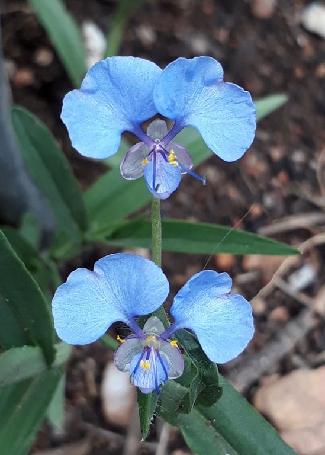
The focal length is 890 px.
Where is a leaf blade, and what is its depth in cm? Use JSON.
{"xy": [50, 172], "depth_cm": 16.2}
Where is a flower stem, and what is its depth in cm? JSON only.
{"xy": [157, 249], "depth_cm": 10.9}
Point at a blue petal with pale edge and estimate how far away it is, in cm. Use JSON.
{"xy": [106, 297], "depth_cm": 10.9}
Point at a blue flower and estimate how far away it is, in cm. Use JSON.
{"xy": [144, 297], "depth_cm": 10.6}
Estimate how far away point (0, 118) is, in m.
0.16
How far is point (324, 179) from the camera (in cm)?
22.0
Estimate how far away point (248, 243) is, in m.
0.14
